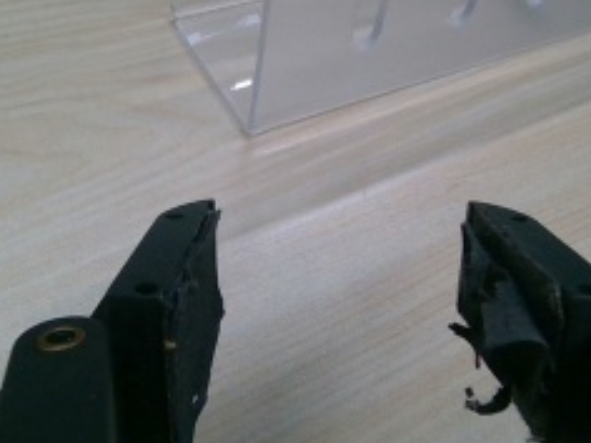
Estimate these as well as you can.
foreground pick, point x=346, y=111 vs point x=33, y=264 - point x=33, y=264
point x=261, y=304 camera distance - 0.146 m
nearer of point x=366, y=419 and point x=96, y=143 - point x=366, y=419
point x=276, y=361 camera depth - 0.137 m
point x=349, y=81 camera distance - 0.179 m
